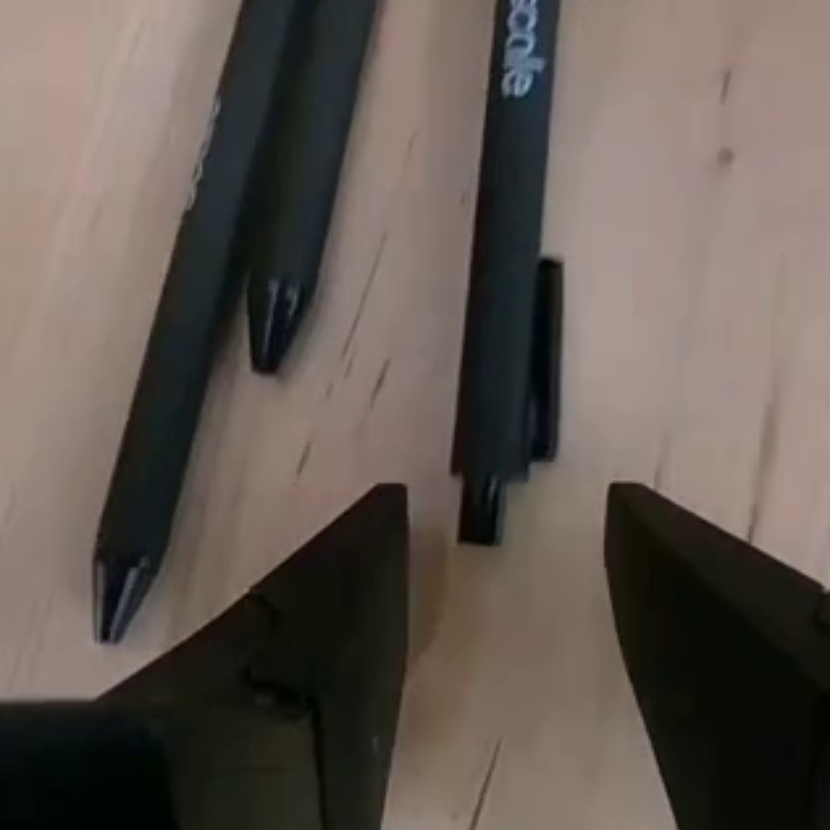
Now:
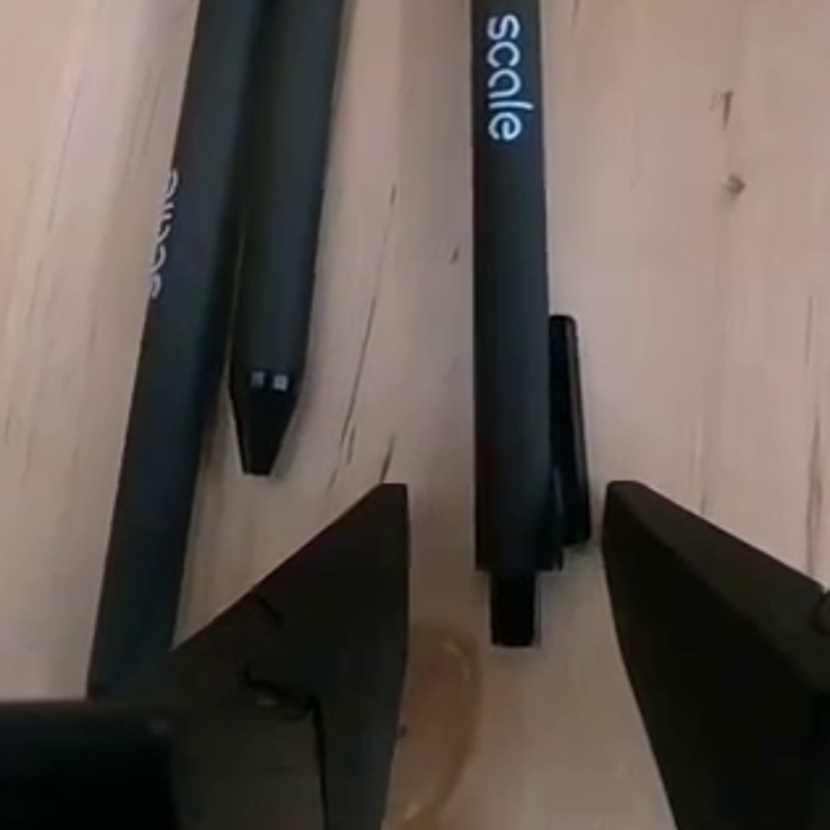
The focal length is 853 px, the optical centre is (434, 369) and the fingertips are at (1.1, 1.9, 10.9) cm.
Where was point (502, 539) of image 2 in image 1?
[476, 452]
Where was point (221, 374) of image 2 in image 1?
[242, 280]
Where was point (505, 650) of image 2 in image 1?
[469, 546]
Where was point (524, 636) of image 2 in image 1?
[487, 536]
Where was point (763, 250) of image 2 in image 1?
[744, 218]
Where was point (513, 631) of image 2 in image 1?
[478, 532]
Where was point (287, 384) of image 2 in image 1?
[298, 297]
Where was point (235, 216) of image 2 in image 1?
[269, 138]
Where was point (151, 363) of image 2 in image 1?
[180, 266]
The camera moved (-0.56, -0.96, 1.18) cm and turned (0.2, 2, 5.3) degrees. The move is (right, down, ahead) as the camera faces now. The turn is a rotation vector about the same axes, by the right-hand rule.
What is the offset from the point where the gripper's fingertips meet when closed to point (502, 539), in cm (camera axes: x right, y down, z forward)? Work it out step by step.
In image 1: (476, 452)
Lens distortion: small
Corrected for the turn = (476, 452) rotated by (-0.2, -2, -5.3) degrees = (454, 452)
Parallax in y = 452 - 539 = -87 px
Pixels from centre = 452 - 369 = 83 px
Depth = (focal length × move down - pixels from centre × move ahead) / parallax = (853 × (-0.96) - 83 × 1.18) / (-87) = (-818.88 - 97.94) / (-87) = -916.82 / (-87) = 10.5 cm
Right of the camera = (x - centre x) × depth / focal length = (502 - 434) × 10.5 / 853 = 0.8 cm
Down from the camera = (y - centre y) × depth / focal length = (539 - 369) × 10.5 / 853 = 2.1 cm
Offset = (right, down, depth) - fingertips = (0.8, 2.1, 10.5) - (1.1, 1.9, 10.9) = (-0.3, 0.2, -0.4) cm
Is that point where the fingertips would close? yes
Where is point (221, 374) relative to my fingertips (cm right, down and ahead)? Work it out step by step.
In image 1: (242, 280)
Lens distortion: small
Corrected for the turn = (242, 280) rotated by (-0.2, -2, -5.3) degrees = (203, 302)
Parallax in y = 302 - 374 = -72 px
Pixels from centre = 302 - 369 = -67 px
Depth = (focal length × move down - pixels from centre × move ahead) / parallax = (853 × (-0.96) - (-67) × 1.18) / (-72) = (-818.88 - (-79.06)) / (-72) = -739.82 / (-72) = 10.3 cm
Right of the camera = (x - centre x) × depth / focal length = (221 - 434) × 10.3 / 853 = -2.6 cm
Down from the camera = (y - centre y) × depth / focal length = (374 - 369) × 10.3 / 853 = 0.1 cm
Offset = (right, down, depth) - fingertips = (-2.6, 0.1, 10.3) - (1.1, 1.9, 10.9) = (-3.7, -1.8, -0.6) cm
Is that point where the fingertips would close? no
